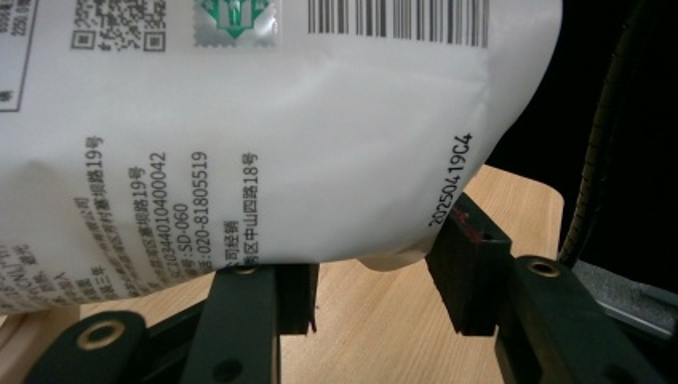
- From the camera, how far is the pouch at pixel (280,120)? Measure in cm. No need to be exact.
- 6 cm
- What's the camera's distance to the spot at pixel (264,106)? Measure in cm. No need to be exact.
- 6 cm
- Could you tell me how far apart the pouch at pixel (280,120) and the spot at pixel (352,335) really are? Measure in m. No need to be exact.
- 0.16 m
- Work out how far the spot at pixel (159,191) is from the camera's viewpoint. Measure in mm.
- 62 mm
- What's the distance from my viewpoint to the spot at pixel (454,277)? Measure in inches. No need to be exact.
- 3 in
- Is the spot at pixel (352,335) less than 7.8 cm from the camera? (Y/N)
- N
